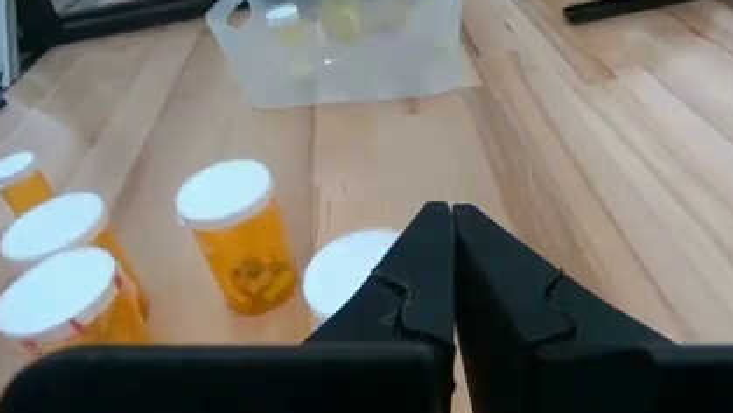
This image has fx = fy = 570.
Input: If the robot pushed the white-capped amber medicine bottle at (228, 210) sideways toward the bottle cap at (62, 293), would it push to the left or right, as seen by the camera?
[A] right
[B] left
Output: [B]
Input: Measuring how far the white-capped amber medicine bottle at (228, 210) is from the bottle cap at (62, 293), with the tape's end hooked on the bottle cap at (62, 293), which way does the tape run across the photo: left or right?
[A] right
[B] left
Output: [A]
